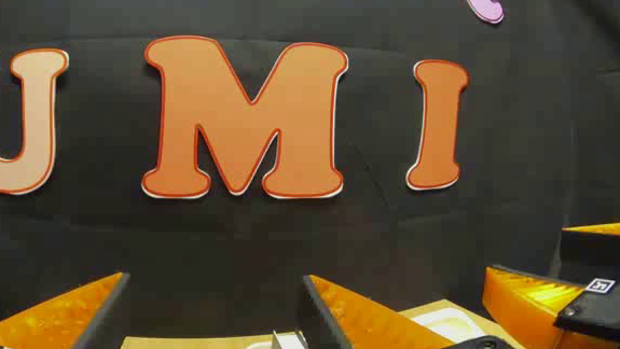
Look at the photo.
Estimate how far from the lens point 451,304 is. 684 millimeters
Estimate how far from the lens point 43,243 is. 467 millimeters
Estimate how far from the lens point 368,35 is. 554 millimeters
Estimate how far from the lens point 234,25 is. 486 millimeters
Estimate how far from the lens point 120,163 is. 483 millimeters
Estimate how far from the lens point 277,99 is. 527 millimeters
